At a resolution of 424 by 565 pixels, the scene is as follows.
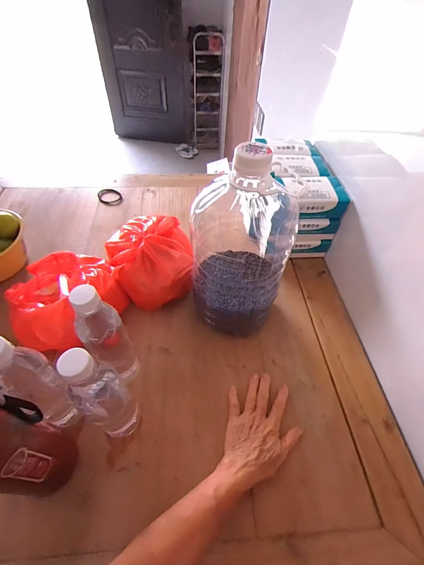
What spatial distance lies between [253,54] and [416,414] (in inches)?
61.13

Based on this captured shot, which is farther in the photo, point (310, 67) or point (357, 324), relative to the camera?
point (310, 67)

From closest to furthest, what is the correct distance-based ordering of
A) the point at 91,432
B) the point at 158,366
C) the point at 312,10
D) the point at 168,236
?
the point at 91,432 → the point at 158,366 → the point at 168,236 → the point at 312,10

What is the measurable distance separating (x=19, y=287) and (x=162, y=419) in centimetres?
37.2

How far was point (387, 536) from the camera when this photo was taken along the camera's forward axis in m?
0.38

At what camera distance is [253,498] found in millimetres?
402

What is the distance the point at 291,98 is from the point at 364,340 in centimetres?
148.3

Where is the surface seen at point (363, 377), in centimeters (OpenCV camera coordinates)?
(27.8, 17.5, 52.0)

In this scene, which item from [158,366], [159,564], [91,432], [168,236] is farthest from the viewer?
[168,236]

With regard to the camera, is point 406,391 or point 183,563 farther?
point 406,391

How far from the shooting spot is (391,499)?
407mm

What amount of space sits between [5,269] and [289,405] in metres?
0.68

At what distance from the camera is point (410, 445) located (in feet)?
1.47

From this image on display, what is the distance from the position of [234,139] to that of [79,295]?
1.85 metres

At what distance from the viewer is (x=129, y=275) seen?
56.7 centimetres

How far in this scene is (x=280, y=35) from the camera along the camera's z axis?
1233mm

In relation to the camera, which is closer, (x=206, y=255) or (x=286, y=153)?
(x=206, y=255)

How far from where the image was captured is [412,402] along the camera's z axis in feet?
1.48

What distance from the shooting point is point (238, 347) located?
1.822ft

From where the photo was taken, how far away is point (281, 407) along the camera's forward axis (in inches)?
18.27

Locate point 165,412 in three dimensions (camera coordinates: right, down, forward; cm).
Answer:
(-7.9, 22.3, 48.3)

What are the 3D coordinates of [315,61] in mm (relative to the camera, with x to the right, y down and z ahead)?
(542, -1162, 1484)

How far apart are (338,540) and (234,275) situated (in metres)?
0.42
